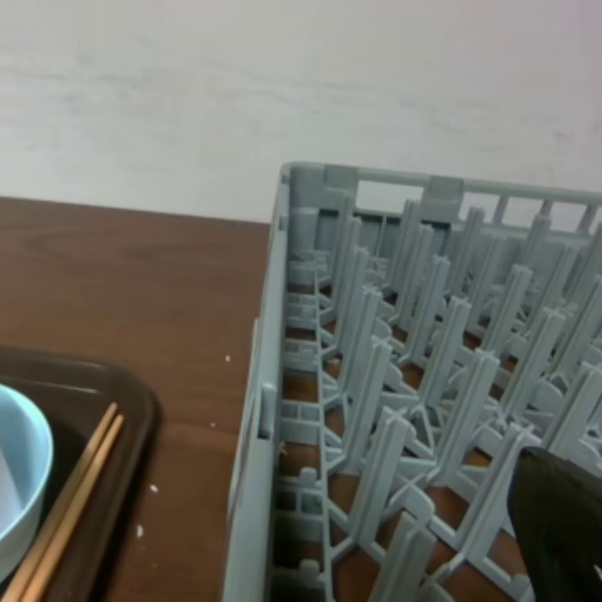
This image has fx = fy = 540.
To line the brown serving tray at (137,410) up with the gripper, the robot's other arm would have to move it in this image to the right.
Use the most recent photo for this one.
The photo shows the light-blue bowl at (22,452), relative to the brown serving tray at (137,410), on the left.
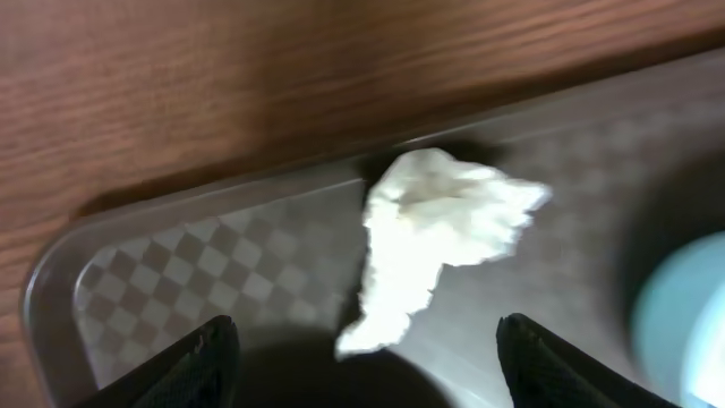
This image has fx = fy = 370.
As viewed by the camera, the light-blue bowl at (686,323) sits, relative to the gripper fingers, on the right.
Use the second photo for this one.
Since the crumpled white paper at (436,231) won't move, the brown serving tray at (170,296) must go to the right in the image to meet it.
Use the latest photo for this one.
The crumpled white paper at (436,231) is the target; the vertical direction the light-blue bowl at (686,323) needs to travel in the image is up.
